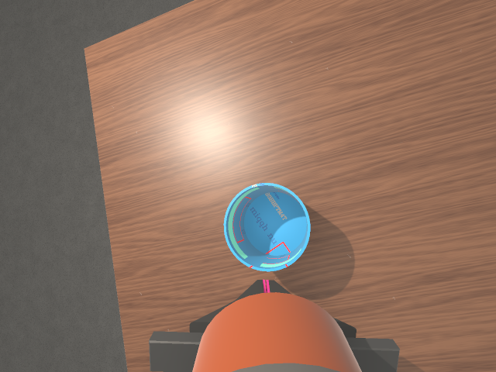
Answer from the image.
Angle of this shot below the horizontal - 75 deg
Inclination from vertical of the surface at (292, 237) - 90 deg
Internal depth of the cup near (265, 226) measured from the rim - 6.0 cm
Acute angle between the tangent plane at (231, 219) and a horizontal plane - 89 deg
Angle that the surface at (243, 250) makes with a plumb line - 1 deg
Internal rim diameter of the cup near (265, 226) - 7.6 cm
